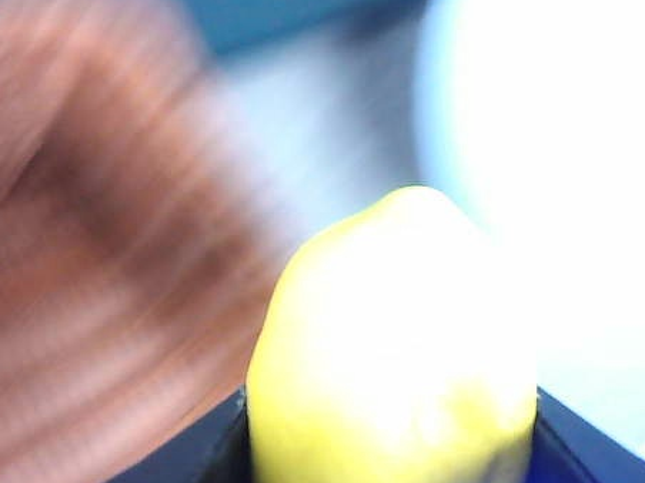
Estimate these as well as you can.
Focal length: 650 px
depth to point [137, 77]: 243mm
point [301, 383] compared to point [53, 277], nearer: Point [301, 383]
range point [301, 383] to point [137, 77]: 173mm
